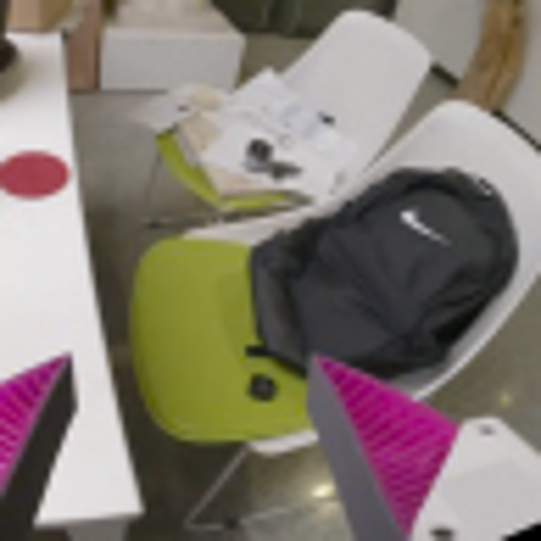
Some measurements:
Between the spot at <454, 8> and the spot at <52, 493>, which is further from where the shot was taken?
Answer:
the spot at <454, 8>
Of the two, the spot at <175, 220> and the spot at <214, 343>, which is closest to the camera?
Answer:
the spot at <214, 343>
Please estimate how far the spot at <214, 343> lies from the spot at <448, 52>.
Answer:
roughly 3.43 metres
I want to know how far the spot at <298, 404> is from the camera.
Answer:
roughly 0.77 metres
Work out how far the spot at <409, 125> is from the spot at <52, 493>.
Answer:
roughly 2.87 metres
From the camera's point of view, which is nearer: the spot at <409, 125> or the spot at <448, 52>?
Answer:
the spot at <409, 125>
